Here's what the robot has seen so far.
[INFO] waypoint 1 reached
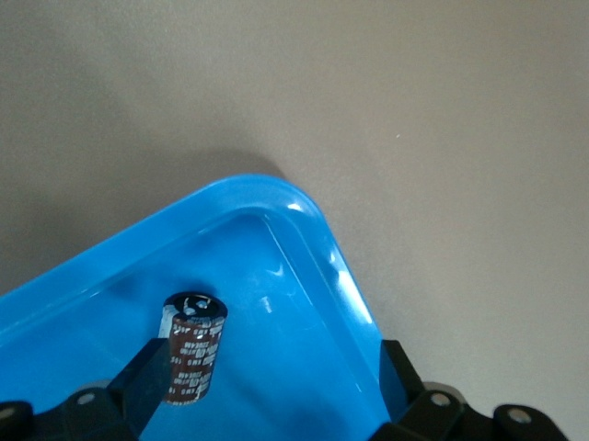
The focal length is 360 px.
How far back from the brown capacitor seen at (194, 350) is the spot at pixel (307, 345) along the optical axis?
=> ~48 millimetres.
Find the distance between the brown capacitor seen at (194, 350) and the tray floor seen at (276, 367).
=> ~64 millimetres.
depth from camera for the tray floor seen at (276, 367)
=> ~207 millimetres.
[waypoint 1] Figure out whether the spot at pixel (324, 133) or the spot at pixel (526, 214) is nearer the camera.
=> The spot at pixel (324, 133).
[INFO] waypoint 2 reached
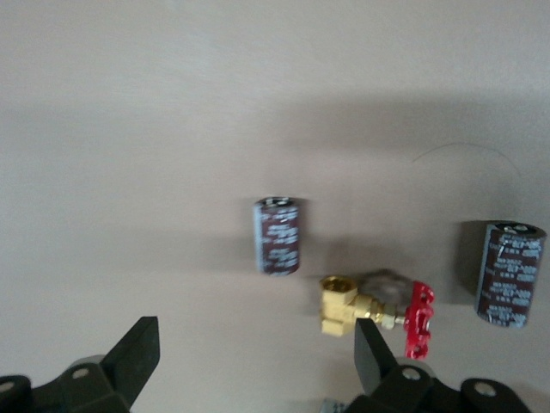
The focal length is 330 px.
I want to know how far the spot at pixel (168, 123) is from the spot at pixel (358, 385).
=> ~248 millimetres.
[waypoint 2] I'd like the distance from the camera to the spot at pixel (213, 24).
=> ~205 millimetres.
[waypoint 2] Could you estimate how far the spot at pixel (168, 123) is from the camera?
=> ~227 millimetres.
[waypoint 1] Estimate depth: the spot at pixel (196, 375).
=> ~165 millimetres.
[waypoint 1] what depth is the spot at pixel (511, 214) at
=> ~215 millimetres.
